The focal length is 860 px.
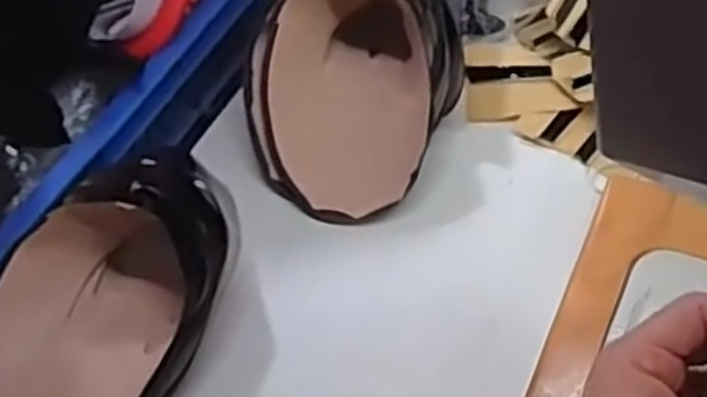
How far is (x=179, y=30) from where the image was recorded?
67.7cm

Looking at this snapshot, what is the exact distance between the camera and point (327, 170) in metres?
0.618

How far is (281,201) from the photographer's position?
2.053ft

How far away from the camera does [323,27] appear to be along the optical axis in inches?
26.95

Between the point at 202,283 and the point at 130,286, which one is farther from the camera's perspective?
the point at 130,286

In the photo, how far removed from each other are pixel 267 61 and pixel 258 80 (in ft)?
0.054

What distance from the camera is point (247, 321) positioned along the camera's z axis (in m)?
0.574

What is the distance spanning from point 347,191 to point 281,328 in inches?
4.22

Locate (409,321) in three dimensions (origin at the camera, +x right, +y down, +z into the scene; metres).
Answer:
(0.036, 0.079, 0.551)

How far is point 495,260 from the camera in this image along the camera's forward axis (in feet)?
1.852

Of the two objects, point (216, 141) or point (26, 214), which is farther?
point (216, 141)

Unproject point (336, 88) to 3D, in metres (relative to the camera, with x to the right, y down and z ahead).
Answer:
(-0.011, -0.081, 0.662)

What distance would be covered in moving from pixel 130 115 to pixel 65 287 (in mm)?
133

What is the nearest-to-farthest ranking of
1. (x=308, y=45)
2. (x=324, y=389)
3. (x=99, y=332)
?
(x=324, y=389), (x=99, y=332), (x=308, y=45)

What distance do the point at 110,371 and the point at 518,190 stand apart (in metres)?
0.288

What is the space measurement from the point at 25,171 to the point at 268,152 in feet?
0.547

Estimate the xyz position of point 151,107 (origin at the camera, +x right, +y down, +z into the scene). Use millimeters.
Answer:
(-141, -63, 662)

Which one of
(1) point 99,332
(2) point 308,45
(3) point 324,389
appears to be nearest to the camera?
(3) point 324,389

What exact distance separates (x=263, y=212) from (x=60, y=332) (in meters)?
0.148

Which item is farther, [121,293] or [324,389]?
[121,293]

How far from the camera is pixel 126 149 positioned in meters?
0.655

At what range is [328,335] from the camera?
556 millimetres

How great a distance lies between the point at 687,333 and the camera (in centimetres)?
30.9
